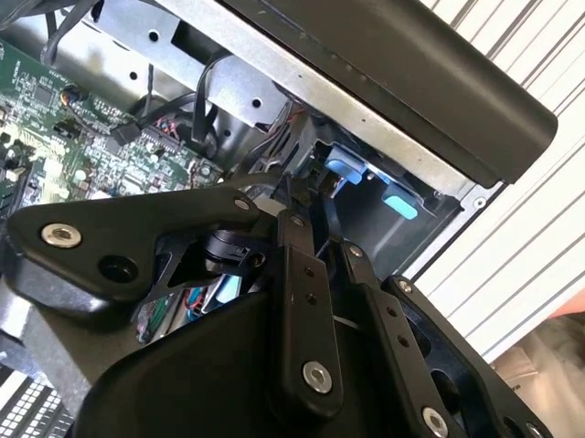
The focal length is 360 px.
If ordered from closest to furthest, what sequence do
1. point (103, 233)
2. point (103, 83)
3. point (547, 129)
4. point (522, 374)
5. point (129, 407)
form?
point (129, 407), point (103, 233), point (547, 129), point (103, 83), point (522, 374)

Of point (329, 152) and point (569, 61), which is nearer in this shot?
point (329, 152)

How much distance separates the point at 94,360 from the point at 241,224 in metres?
0.056

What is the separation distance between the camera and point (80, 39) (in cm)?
26.5

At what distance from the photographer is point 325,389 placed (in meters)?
0.063

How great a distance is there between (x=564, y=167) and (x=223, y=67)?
1.007ft

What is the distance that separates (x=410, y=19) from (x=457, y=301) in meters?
0.336

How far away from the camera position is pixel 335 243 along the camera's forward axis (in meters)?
0.129

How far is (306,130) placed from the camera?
171mm

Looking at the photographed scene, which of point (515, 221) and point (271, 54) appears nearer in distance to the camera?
point (271, 54)

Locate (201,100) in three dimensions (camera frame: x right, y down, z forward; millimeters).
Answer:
(-49, -64, 196)

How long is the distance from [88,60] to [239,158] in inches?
5.28

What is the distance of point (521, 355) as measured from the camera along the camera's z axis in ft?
1.851

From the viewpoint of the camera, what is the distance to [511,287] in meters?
0.378

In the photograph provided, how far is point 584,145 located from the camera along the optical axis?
1.010 ft

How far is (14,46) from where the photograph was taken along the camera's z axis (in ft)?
0.848

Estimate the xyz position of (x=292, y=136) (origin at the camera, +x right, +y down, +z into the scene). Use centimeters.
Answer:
(0.0, -4.2, 18.7)

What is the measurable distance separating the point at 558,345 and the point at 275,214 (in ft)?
2.250

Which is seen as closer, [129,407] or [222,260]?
[129,407]

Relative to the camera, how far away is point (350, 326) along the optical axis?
90 millimetres

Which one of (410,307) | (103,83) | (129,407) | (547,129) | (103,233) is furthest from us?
(103,83)

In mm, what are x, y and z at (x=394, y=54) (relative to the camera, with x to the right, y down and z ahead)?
(36, -57, 125)
